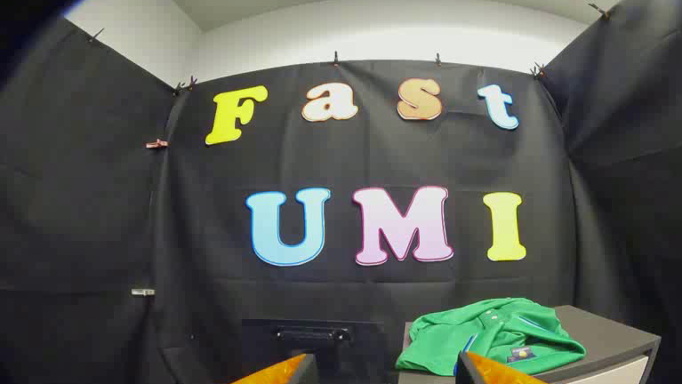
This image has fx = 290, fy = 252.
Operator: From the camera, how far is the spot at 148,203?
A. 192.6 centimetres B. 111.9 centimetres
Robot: B
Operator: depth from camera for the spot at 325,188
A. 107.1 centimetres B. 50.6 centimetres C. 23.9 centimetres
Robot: A
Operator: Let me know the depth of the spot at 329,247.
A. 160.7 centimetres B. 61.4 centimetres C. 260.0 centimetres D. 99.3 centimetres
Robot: D
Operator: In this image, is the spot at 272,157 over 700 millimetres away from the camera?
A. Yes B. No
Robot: A
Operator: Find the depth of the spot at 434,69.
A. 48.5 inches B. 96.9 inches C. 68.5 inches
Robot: A
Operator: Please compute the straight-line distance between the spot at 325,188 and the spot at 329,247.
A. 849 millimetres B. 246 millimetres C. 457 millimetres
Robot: B
